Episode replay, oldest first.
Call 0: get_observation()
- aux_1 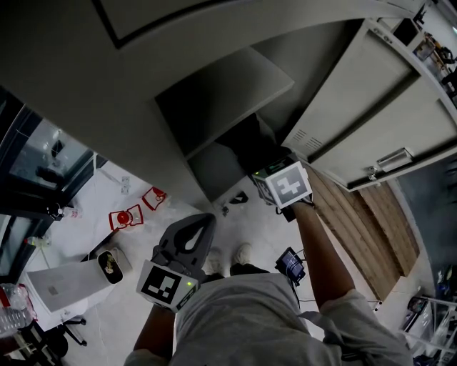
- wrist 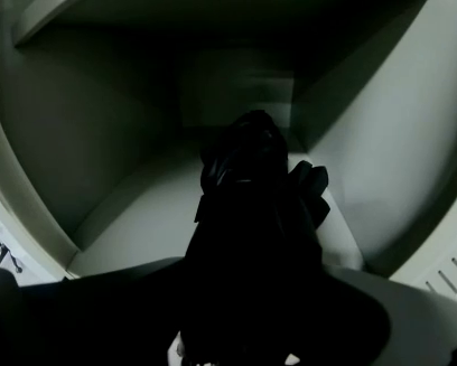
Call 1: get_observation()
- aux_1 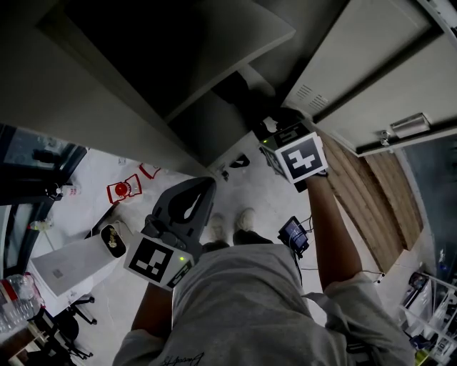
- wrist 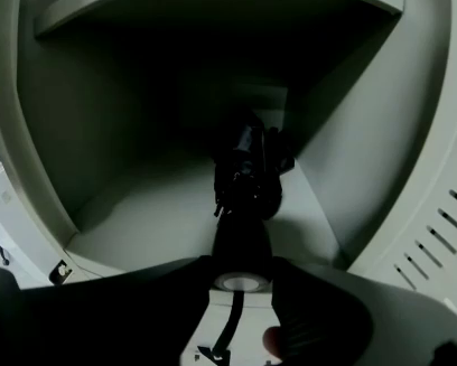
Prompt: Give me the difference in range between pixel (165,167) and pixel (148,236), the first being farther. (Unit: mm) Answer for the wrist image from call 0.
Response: by 109mm

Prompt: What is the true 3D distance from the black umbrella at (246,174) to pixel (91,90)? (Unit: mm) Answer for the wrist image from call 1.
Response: 201mm or so.

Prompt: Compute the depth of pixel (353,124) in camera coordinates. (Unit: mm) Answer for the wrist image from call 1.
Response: 124mm or so.

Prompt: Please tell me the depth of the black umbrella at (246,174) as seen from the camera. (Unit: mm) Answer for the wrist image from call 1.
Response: Roughly 130mm from the viewpoint.

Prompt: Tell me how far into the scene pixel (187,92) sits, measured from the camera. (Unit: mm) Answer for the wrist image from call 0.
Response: Roughly 387mm from the viewpoint.

